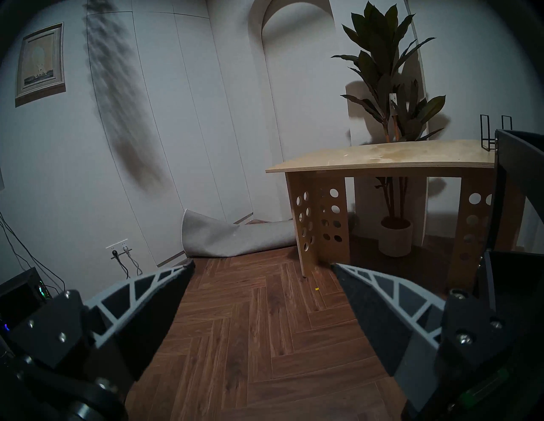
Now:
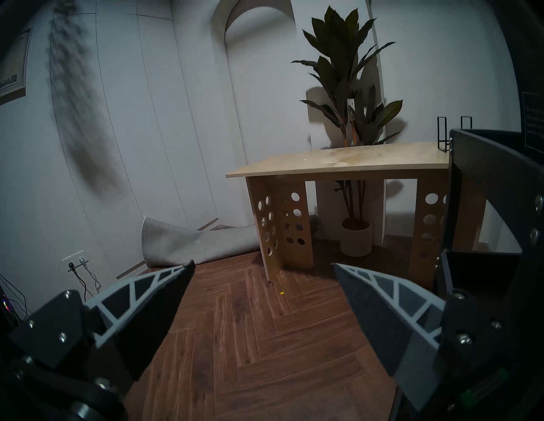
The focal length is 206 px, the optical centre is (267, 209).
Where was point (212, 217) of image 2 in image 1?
[248, 212]
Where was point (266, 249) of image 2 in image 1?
[302, 244]
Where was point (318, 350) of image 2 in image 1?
[352, 347]
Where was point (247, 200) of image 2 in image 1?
[285, 195]
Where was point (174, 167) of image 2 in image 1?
[213, 163]
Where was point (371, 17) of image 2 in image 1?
[410, 13]
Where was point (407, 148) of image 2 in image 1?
[451, 145]
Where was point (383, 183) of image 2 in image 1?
[426, 181]
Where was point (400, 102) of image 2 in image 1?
[443, 98]
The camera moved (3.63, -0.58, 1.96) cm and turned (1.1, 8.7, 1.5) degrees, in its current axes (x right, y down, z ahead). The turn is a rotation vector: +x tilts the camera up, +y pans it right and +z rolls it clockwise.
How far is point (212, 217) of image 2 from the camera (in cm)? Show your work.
In image 1: (248, 212)
Lens distortion: small
With the camera's turn undone = (248, 212) rotated by (-1.1, -8.7, -1.5) degrees = (216, 217)
Parallax in x = 216 − 212 = 4 px, too small to triangulate
Depth by eye ≈ 233.7 cm
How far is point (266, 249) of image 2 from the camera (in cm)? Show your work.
In image 1: (302, 244)
Lens distortion: small
With the camera's turn undone = (302, 244) rotated by (-1.1, -8.7, -1.5) degrees = (271, 247)
Parallax in x = 271 − 266 = 5 px, too small to triangulate
Depth by eye ≈ 126.9 cm
